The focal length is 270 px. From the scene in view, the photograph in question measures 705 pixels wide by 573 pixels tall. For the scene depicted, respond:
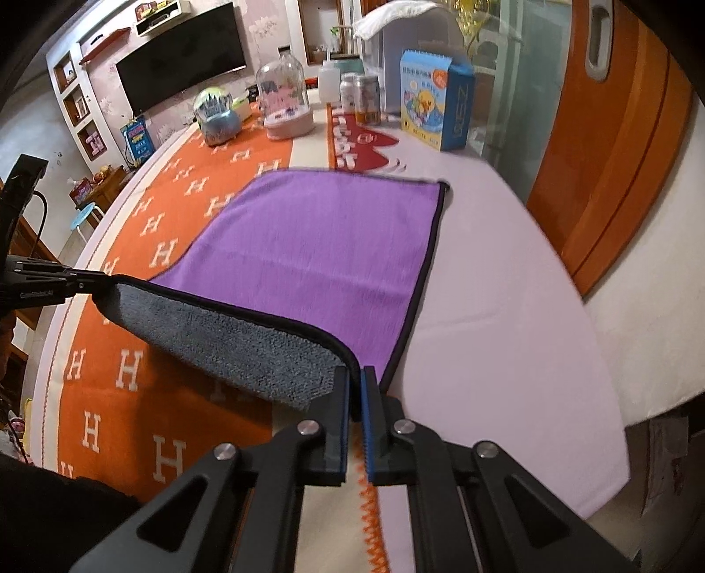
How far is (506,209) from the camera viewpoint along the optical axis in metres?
0.31

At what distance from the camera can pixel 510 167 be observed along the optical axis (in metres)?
0.51

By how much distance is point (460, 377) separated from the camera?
7.98 inches

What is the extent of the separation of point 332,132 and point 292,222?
0.30 m

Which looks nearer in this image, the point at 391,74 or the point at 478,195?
the point at 478,195

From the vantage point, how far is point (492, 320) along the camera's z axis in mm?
227

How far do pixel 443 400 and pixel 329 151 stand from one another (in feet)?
1.38

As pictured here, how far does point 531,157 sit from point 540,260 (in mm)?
316

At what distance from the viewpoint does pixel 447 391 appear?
0.650ft

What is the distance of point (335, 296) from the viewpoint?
0.812 ft

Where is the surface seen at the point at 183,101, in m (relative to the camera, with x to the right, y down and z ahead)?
(-1.430, -1.707, 1.445)

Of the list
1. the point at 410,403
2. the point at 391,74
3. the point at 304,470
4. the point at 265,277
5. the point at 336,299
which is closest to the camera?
the point at 304,470

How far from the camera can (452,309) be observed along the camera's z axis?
0.24 meters

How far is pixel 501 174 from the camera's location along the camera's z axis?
559mm

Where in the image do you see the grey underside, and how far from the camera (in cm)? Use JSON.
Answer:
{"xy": [228, 340], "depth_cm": 15.8}

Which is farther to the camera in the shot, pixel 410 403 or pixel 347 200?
pixel 347 200

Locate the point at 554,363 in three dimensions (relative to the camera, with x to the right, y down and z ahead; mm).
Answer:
(189, 56, 198)

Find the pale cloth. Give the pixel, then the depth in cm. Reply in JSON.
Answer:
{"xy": [507, 308], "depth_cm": 23.2}

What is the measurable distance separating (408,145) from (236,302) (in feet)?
1.29
